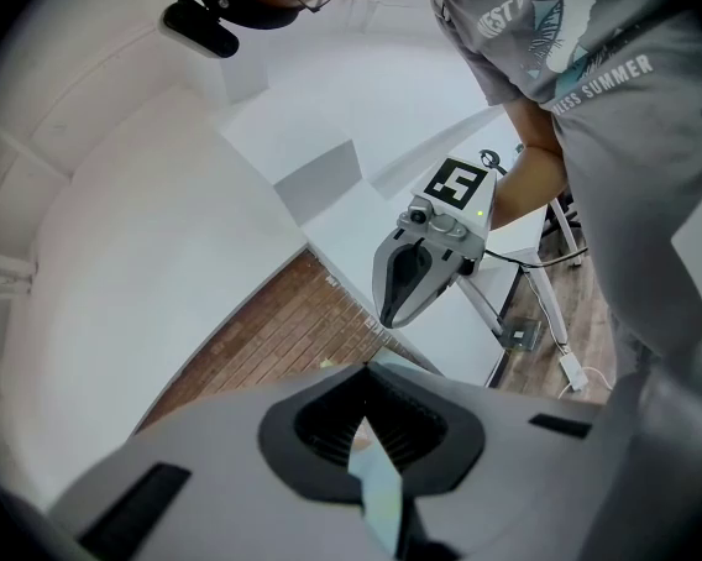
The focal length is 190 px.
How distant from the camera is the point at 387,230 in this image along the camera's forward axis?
2.917 feet

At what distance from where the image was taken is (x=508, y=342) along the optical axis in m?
1.106

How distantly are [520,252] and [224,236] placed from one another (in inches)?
53.47

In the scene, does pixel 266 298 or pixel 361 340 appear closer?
pixel 266 298

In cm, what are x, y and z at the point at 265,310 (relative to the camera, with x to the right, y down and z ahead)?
(-43.7, 15.4, 90.9)

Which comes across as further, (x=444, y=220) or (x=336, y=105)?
(x=336, y=105)

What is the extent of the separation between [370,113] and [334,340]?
1.439 metres

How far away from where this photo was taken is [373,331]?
1039 millimetres

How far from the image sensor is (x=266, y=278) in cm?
79.7

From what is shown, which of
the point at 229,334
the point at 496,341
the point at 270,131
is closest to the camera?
the point at 270,131

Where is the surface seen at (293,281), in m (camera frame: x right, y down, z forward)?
(-0.300, 0.004, 0.959)

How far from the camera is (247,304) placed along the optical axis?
889 millimetres

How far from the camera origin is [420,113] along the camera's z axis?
3.586 ft

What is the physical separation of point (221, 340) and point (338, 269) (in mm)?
695

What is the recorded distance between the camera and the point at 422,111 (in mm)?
1100

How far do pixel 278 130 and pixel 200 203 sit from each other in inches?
19.60

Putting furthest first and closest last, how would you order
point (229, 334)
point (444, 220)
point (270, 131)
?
point (229, 334) > point (270, 131) > point (444, 220)

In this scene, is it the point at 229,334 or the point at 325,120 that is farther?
the point at 229,334

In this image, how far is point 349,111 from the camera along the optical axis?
0.933m

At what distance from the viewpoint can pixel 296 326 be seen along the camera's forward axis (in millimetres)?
939

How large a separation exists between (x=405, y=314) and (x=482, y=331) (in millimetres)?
1154

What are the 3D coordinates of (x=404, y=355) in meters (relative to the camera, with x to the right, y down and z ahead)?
(0.320, 0.456, 1.057)

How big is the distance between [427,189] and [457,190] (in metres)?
0.035
